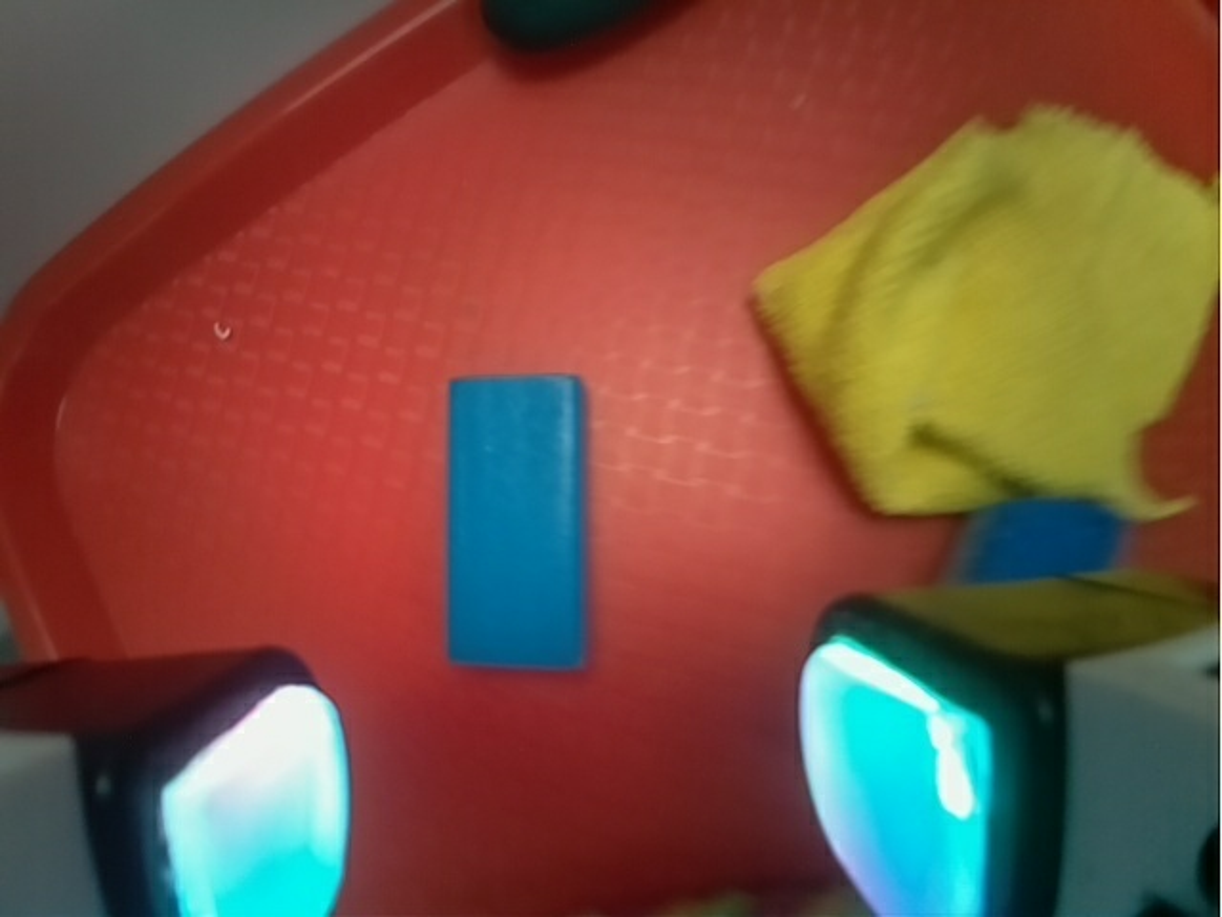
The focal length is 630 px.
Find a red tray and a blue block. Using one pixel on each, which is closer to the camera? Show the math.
Red tray: at (434, 209), depth ≈ 15.8 cm
Blue block: at (516, 425), depth ≈ 13.7 cm
Comparison: 13.7 < 15.8
Closer to the camera: blue block
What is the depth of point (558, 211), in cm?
15.4
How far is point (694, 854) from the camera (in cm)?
13.4
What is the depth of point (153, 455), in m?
0.162
